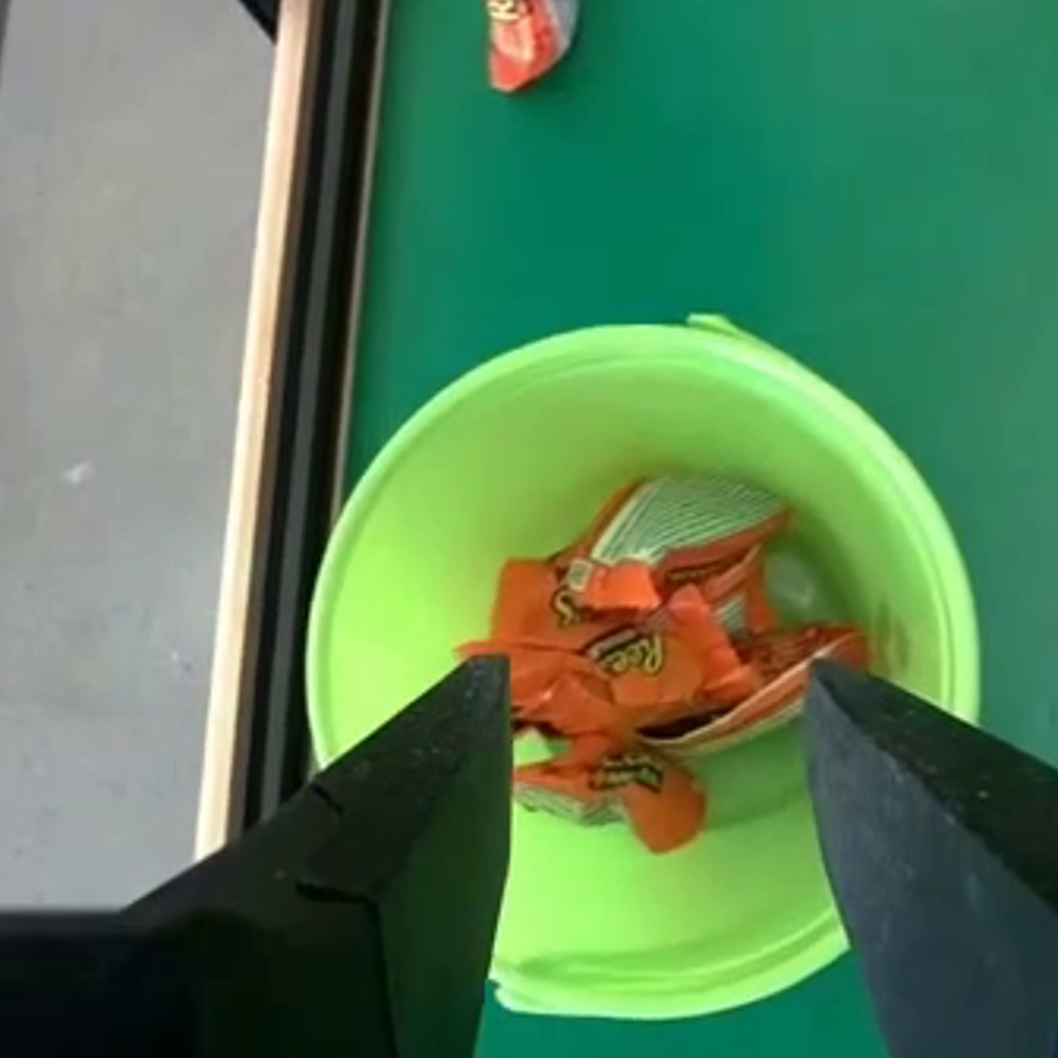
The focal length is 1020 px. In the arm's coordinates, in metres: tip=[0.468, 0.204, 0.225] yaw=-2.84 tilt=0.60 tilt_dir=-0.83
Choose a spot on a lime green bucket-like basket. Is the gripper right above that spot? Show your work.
Lime green bucket-like basket: pixel (640, 936)
Spot straight below the gripper: (804, 715)
Offset right in the image ≈ -0.035 m
Offset up in the image ≈ -0.053 m
Image right, in the arm's axes = (cos(yaw), sin(yaw)) = (cos(-2.84), sin(-2.84)) = (-0.955, -0.297)
Image up, in the arm's axes = (-sin(yaw), cos(yaw)) = (0.297, -0.955)
Move = offset right × image right + offset up × image up = -0.035 × (-0.955, -0.297) + (-0.053) × (0.297, -0.955) = (0.018, 0.061) m
New position = tip + move = (0.468, 0.204) + (0.018, 0.061) = (0.486, 0.265) m
Distance to move = √(0.018² + 0.061²) = 0.064 m
Lined up (within 0.02 m)? 0.064 ≥ 0.02, so no
